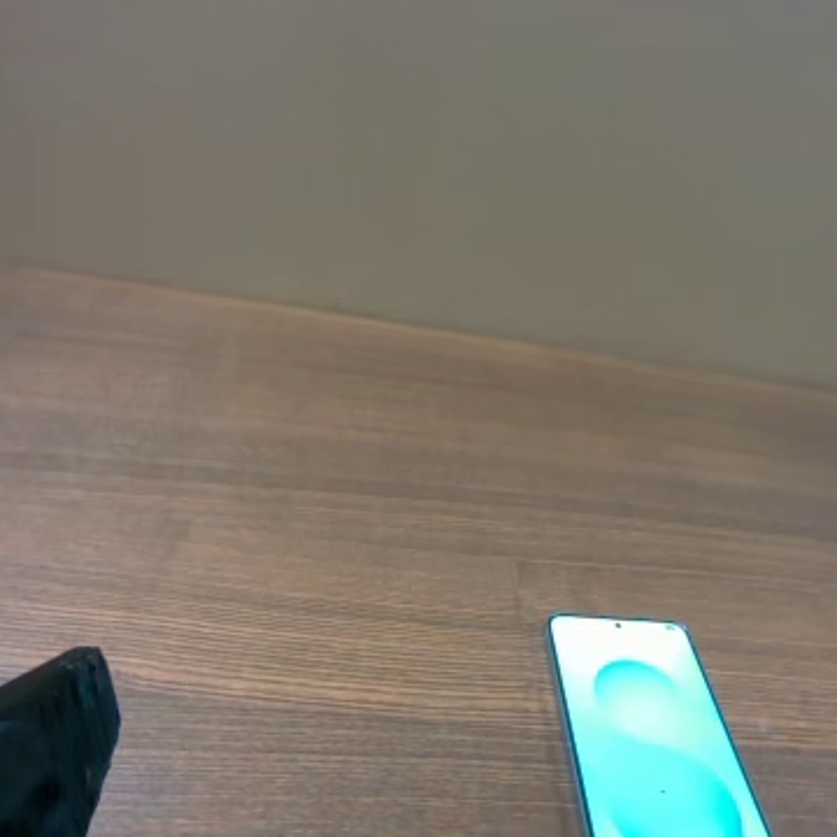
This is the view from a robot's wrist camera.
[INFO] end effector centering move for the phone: right by 3 inches / down by 7 inches
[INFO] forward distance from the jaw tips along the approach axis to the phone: 5 inches
